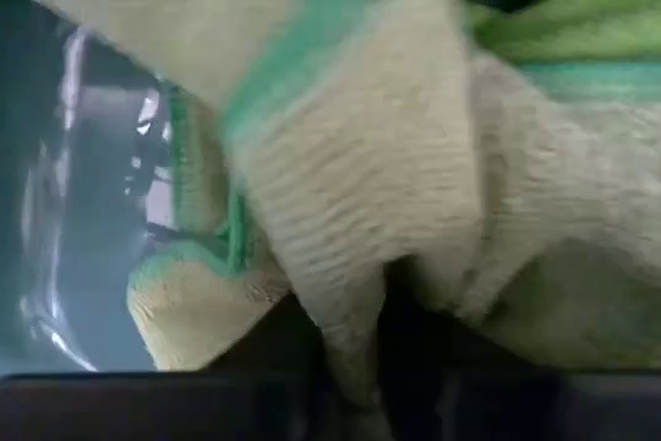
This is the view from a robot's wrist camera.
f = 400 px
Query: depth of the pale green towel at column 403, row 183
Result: 2.9 in
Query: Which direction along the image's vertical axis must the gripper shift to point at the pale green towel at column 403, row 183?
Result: up
